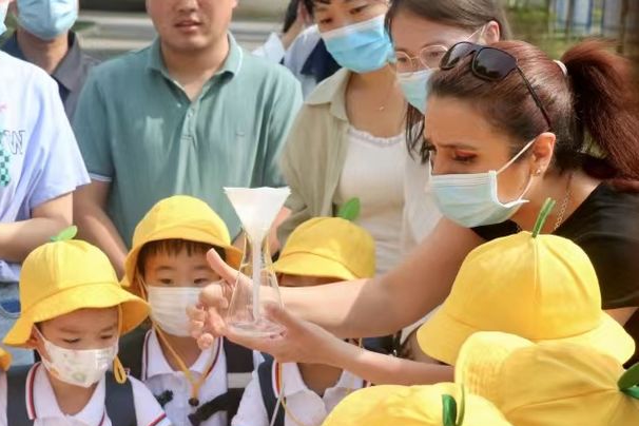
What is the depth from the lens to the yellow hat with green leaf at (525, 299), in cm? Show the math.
Edge pixels: (417, 341), (634, 341)
Real size parallel to the image plane ≈ 34.1 cm
Apparent size = 634 − 417 = 217 px
Focal length ≈ 1290 px
Depth = focal length × real size ÷ apparent size = 1290 × 34.1 ÷ 217 = 202.7 cm
